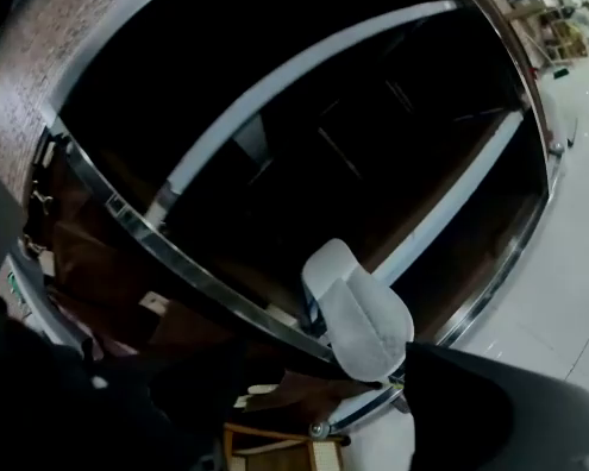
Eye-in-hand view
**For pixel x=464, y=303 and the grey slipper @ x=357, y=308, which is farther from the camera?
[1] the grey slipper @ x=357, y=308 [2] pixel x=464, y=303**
2

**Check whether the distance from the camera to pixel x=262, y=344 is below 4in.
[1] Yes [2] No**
2

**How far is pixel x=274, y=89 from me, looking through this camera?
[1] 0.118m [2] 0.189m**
2

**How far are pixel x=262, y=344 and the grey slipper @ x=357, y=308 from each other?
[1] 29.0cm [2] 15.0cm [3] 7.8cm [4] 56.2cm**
2

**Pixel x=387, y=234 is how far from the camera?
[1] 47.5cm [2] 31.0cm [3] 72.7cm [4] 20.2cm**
2

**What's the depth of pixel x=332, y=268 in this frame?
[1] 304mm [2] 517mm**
1

